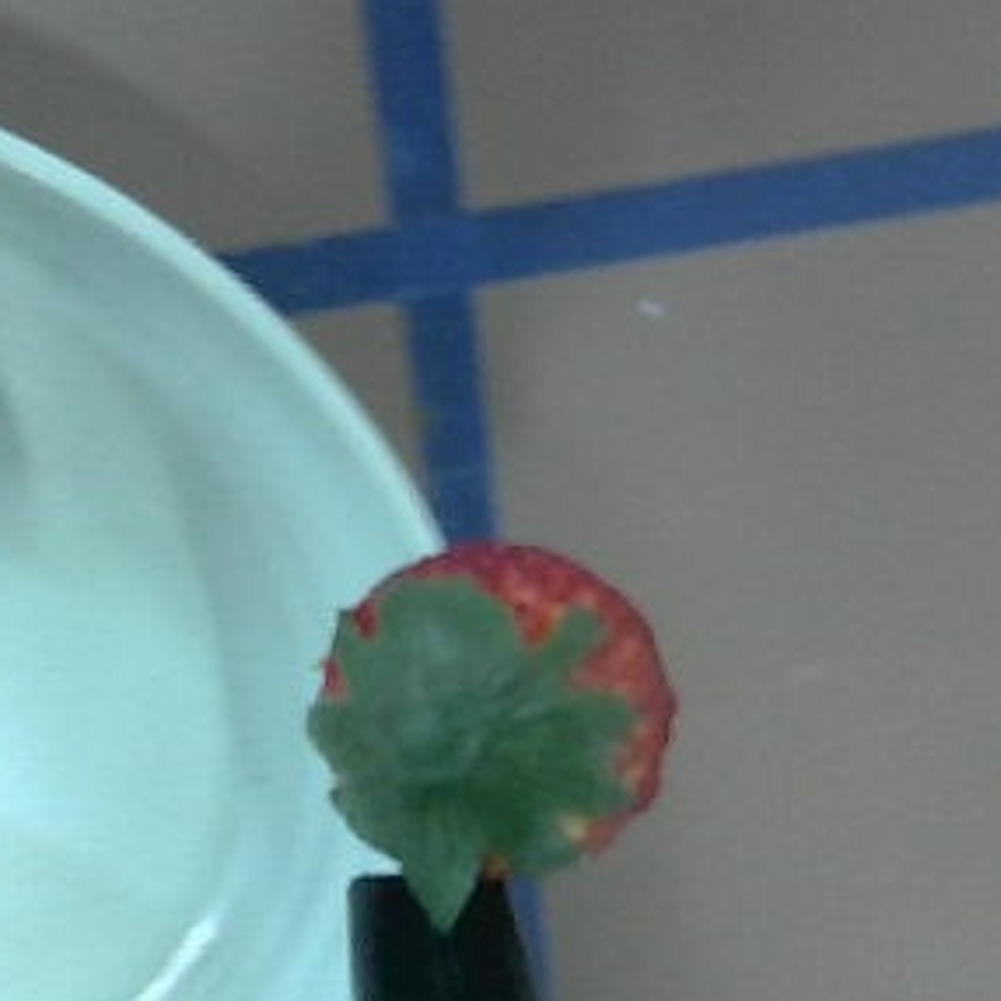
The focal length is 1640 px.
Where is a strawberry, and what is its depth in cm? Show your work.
Location: (495, 705)
Edge pixels: (334, 792), (650, 634)
Span in the image = √((650 - 334)² + (792 - 634)²) = 353 px
Real span ≈ 3.2 cm
Depth = focal length × real span / span in the image = 1640 × 3.2 / 353 = 14.9 cm
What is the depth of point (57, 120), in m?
0.20
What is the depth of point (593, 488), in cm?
23.7
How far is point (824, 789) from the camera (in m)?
0.27
